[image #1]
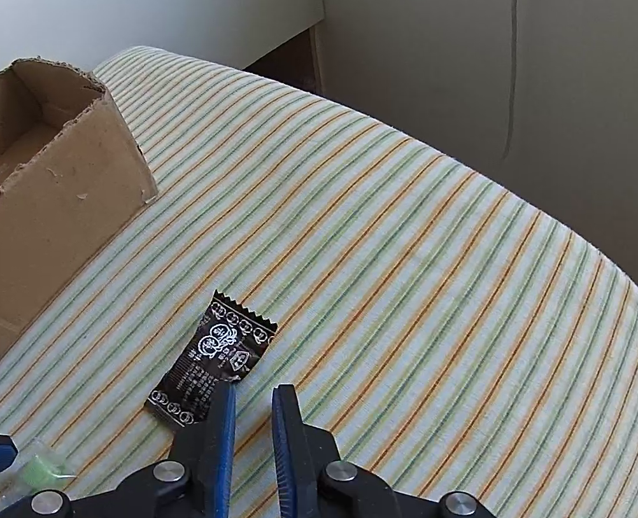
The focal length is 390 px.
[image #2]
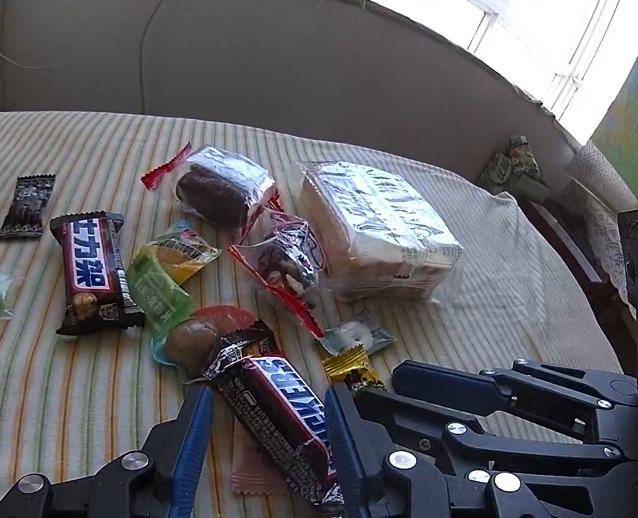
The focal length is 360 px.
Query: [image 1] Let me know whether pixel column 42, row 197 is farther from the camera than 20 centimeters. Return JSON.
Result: {"result": false}
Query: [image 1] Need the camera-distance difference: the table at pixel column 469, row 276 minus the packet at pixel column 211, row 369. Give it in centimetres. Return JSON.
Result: {"result_cm": 2.3}
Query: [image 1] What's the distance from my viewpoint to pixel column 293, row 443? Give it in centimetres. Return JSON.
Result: {"result_cm": 8.7}
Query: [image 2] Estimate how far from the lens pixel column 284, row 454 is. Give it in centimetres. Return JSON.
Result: {"result_cm": 11.2}
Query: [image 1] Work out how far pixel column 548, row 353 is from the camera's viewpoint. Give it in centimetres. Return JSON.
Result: {"result_cm": 13.1}
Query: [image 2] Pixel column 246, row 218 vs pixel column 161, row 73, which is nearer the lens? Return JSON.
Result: {"result": "pixel column 246, row 218"}
